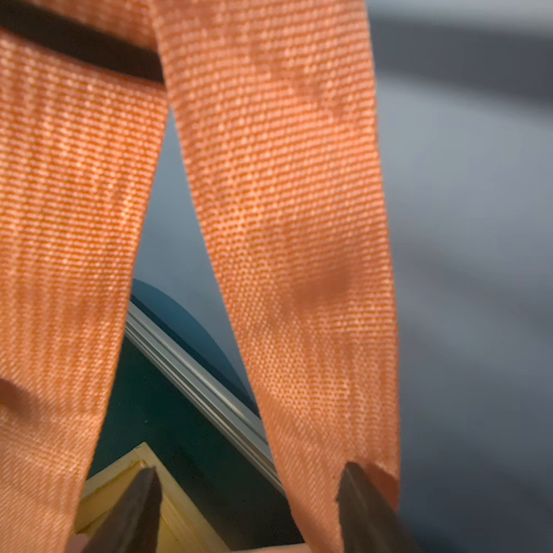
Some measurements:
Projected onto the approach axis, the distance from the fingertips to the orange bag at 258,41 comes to 2.0 cm.
